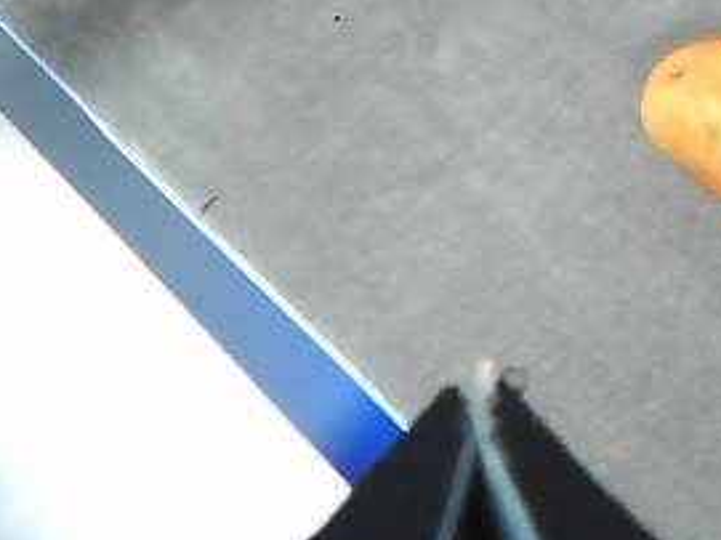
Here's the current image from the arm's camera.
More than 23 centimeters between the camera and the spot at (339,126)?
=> Yes.
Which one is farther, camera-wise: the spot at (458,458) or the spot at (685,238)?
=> It's the spot at (685,238).
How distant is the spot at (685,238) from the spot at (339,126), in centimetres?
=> Straight line: 16.6 centimeters.
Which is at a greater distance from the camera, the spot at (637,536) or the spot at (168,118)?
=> The farther one is the spot at (168,118).
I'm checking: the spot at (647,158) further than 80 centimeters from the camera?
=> No.
